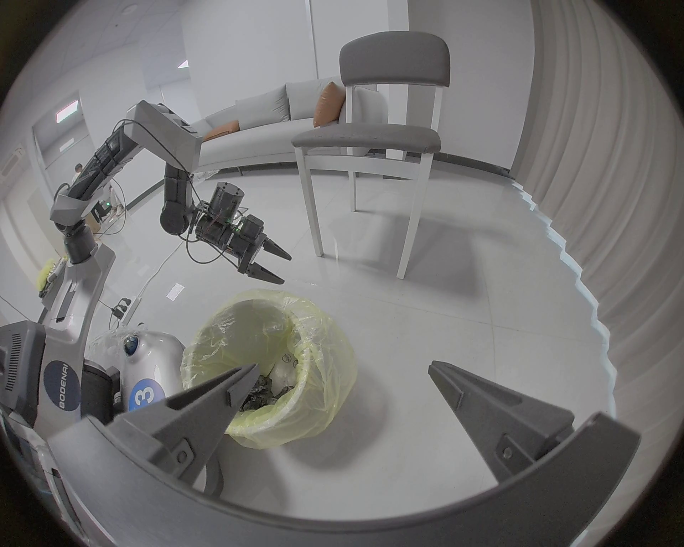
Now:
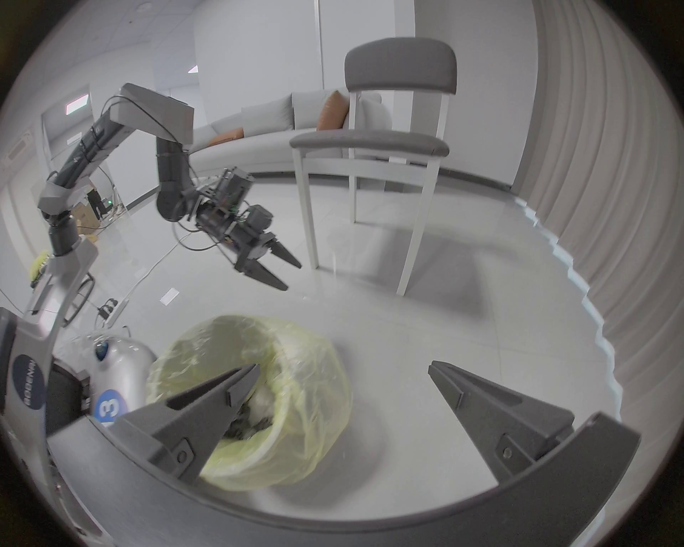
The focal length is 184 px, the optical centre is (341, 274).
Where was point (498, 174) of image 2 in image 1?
[496, 159]
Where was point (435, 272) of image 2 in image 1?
[432, 257]
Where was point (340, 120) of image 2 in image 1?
[336, 110]
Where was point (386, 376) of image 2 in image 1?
[388, 351]
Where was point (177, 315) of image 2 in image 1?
[191, 308]
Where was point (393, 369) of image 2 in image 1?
[395, 345]
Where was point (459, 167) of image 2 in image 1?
[457, 153]
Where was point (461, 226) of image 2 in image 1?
[458, 211]
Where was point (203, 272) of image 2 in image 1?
[212, 266]
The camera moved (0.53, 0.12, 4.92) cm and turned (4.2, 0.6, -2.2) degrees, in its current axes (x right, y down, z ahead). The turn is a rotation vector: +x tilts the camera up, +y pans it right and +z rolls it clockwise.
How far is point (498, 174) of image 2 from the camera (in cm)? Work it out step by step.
Same point in image 1: (496, 159)
Lens distortion: too large to triangulate
Depth ≈ 131.8 cm
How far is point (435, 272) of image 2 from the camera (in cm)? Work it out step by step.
Same point in image 1: (432, 257)
Lens distortion: small
With the camera's turn undone = (432, 257) rotated by (-4.2, -0.6, 2.2) degrees = (430, 274)
Shift in x = 430 − 435 = -5 px, too small to triangulate
Depth ≈ 65.1 cm
